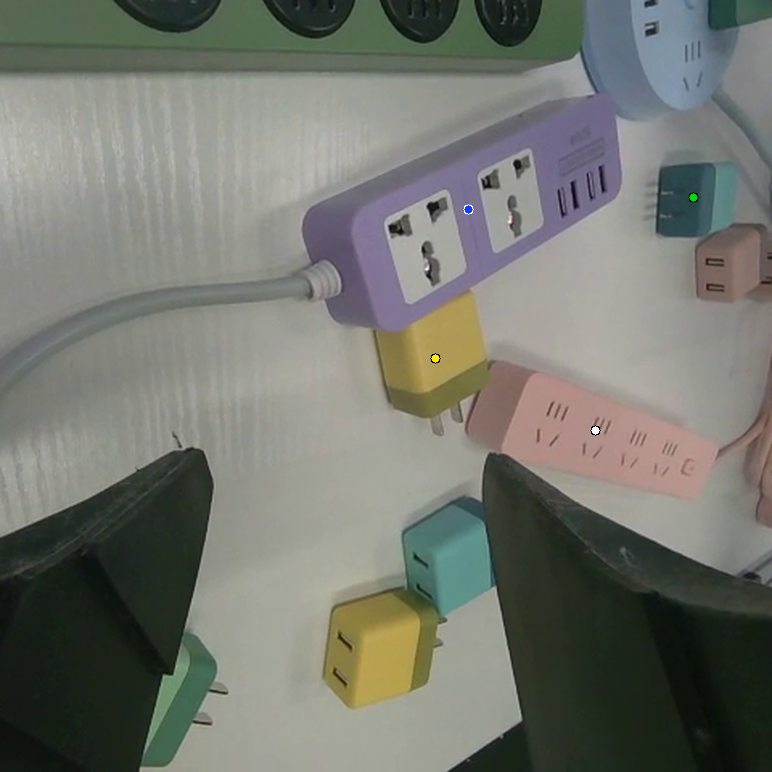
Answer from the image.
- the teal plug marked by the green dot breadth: 0.05 m
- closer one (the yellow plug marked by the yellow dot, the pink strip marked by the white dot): The yellow plug
